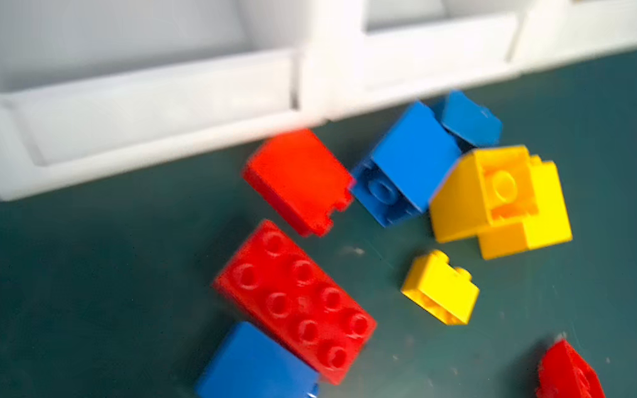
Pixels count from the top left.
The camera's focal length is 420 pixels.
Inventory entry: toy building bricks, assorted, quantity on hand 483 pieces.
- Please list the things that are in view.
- Red, blue and yellow toy bricks, white trays and a dark green surface are in view.
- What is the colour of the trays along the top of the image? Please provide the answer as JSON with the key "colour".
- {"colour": "white"}
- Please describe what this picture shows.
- The picture shows several toy building bricks scattered on a dark green surface in front of white plastic trays.
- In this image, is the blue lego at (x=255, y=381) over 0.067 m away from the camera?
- Yep.
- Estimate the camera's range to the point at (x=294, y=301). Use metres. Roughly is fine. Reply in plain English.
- The distance from the camera to the point at (x=294, y=301) is 0.17 m.
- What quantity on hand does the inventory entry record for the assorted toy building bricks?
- The inventory entry records a quantity on hand of 483 pieces.
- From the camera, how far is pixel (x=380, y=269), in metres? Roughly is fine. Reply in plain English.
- In camera coordinates, pixel (x=380, y=269) has a depth of 0.20 m.
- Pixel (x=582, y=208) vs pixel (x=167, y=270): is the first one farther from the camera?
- Yep.
